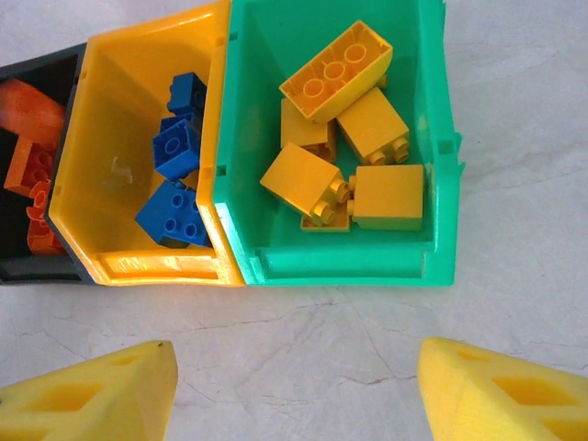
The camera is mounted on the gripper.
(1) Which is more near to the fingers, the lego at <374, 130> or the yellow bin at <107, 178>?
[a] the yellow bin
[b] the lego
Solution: [b] the lego
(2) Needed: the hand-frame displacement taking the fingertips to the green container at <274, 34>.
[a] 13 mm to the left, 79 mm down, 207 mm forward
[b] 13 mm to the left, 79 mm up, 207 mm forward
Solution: [b] 13 mm to the left, 79 mm up, 207 mm forward
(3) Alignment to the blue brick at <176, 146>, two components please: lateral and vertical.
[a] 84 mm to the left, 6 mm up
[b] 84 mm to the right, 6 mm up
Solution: [a] 84 mm to the left, 6 mm up
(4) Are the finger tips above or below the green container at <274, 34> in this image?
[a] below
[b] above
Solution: [a] below
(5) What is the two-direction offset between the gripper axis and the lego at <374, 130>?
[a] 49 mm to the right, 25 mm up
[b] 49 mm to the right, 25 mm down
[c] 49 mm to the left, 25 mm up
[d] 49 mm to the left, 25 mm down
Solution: [a] 49 mm to the right, 25 mm up
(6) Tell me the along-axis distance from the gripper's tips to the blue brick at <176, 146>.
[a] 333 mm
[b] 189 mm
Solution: [b] 189 mm
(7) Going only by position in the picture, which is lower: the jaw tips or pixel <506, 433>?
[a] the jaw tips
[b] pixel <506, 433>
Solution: [b] pixel <506, 433>
